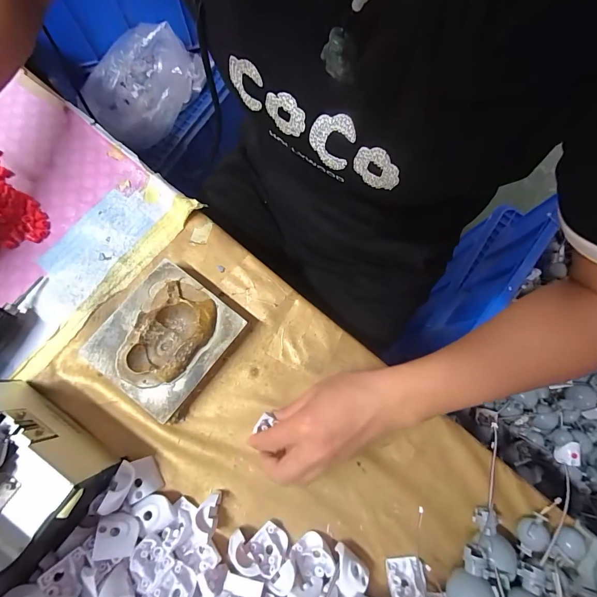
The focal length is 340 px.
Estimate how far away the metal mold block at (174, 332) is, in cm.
32.3
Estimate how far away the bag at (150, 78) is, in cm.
81.7
